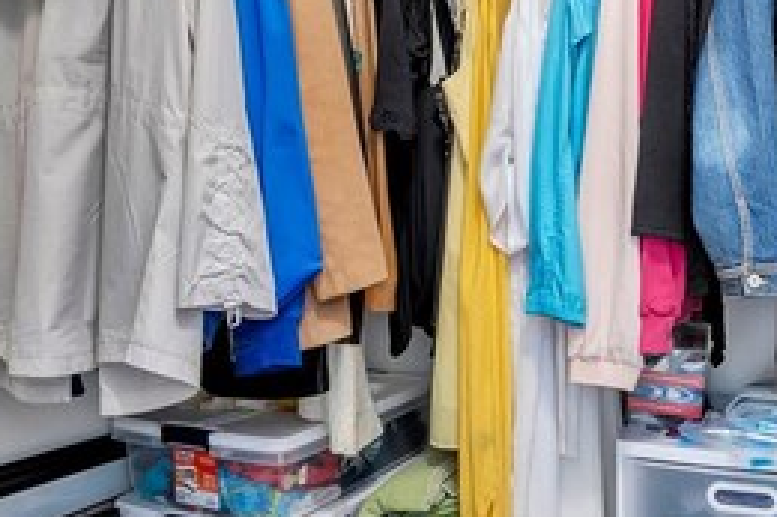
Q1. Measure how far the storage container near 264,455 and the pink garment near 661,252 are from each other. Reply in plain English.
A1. 69 cm

